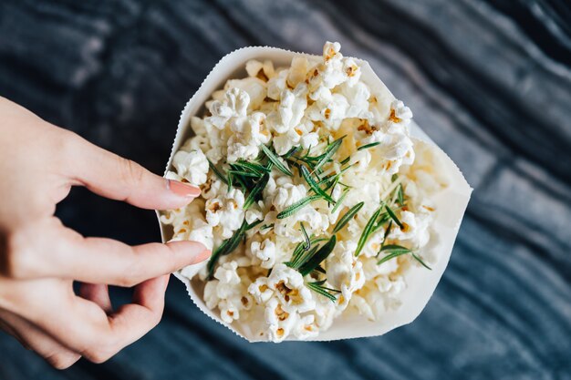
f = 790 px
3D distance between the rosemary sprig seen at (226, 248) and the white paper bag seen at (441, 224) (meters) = 0.097
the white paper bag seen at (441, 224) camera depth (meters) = 0.354
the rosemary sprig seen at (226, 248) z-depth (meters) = 0.338
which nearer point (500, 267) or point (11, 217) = point (11, 217)
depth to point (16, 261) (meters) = 0.281
